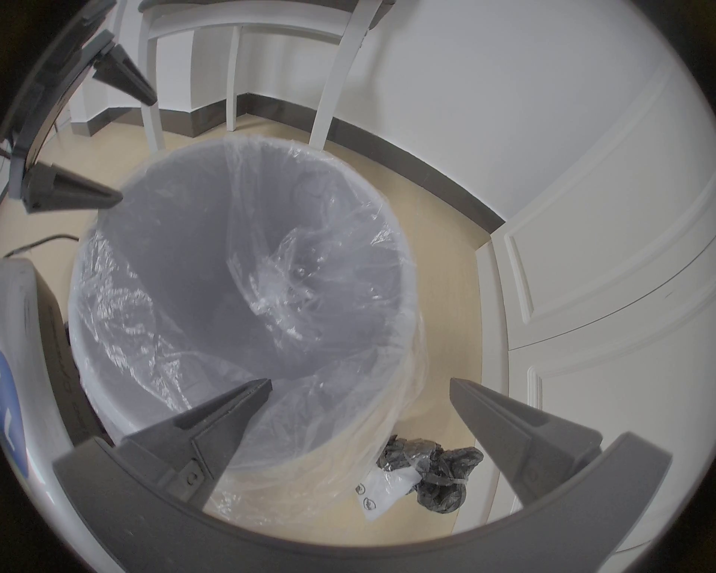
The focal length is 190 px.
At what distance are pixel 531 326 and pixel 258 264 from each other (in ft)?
1.698

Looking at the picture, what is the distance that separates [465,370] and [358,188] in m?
0.456

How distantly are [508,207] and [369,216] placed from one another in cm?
84.6

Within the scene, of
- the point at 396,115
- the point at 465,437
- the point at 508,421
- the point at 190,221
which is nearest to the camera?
the point at 508,421

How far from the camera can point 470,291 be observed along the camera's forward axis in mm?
535

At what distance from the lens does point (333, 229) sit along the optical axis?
17.0 centimetres

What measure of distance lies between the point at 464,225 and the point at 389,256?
2.450 feet

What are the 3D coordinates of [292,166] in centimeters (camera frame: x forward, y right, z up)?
(16.3, -6.4, 11.7)

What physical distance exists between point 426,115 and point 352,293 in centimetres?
70.1

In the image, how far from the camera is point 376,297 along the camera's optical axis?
0.133 metres

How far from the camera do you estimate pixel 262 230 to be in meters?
0.197

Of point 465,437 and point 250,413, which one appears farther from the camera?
point 465,437

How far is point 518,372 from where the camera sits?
31.2 cm

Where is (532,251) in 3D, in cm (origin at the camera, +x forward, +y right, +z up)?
(38.5, 44.4, 9.3)

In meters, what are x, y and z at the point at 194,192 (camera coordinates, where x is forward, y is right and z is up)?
(0.135, -0.154, 0.089)

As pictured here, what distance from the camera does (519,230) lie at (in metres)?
0.449

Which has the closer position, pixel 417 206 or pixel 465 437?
pixel 465 437

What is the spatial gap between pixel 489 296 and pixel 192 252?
656 millimetres

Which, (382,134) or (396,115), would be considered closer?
(396,115)

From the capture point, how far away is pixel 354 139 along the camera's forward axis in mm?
612

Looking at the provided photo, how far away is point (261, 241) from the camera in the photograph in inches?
7.96

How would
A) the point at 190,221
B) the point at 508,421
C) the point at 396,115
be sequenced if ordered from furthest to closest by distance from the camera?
1. the point at 396,115
2. the point at 190,221
3. the point at 508,421

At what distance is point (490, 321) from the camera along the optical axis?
1.518 feet
